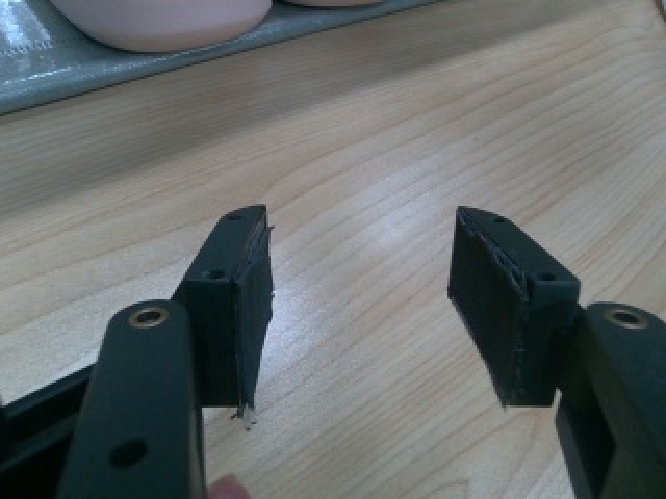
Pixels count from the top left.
Q: Find the difference in distance from the camera, the surface at 298,223 versus the surface at 13,373. Measure in mm.
A: 49 mm.
Q: How far from the surface at 465,121 is the surface at 631,113 in mm?
A: That's roughly 125 mm.
Q: Give me the depth of the surface at 327,36. Measure in mm.
A: It's about 237 mm away.
Q: quick check: the surface at 465,121 or the surface at 631,113 closer to cam?
A: Looks like the surface at 465,121.
Q: Find the distance between the surface at 325,460 and the camera. Measure in mm.
A: Roughly 134 mm from the viewpoint.
Q: Is the camera more than 81 mm away from the surface at 625,290? Reply YES or NO.
A: YES
Q: How far apart, point to point, are the surface at 625,290 and the surface at 325,460 in mm?
A: Roughly 154 mm.
